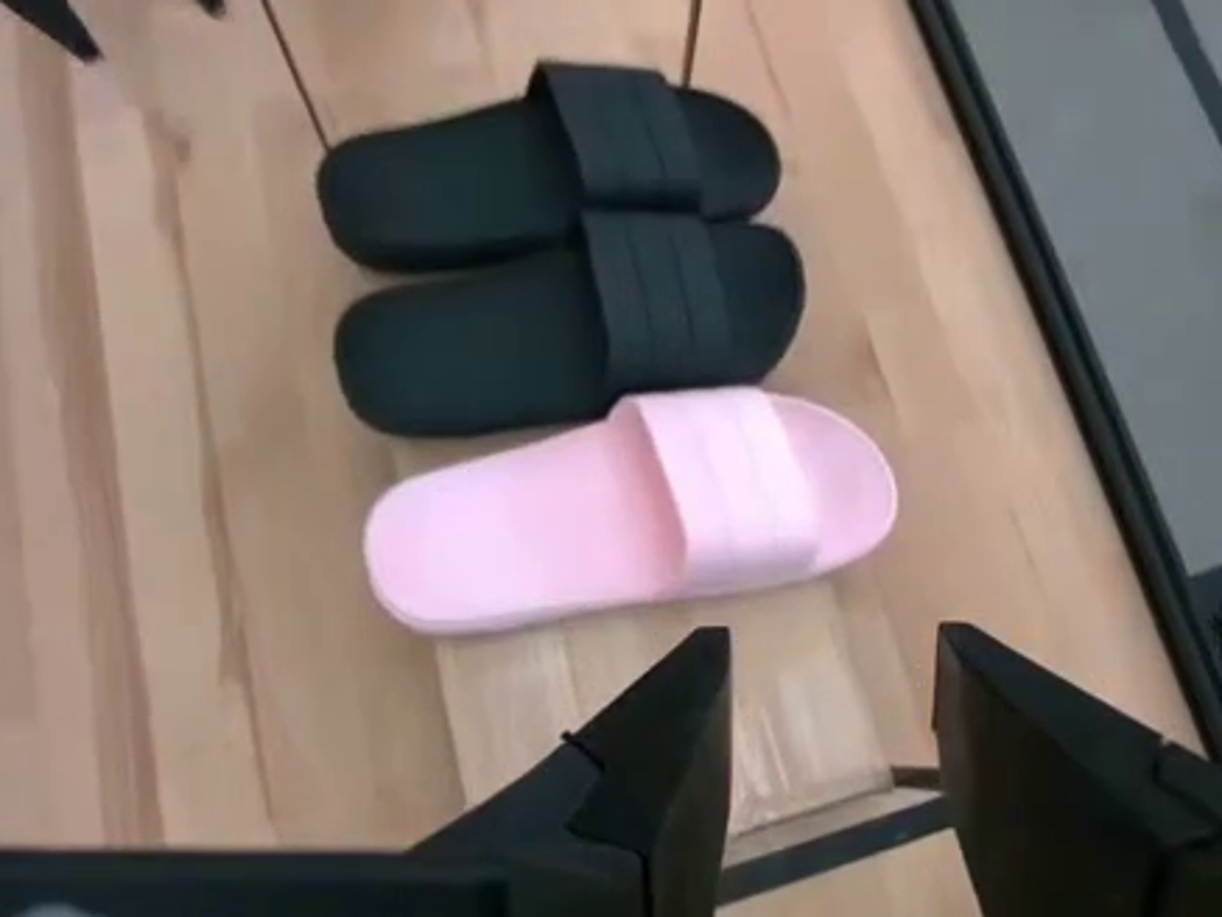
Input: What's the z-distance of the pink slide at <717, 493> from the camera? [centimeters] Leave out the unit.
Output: 40.7
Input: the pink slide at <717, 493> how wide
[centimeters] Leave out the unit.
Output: 9.6
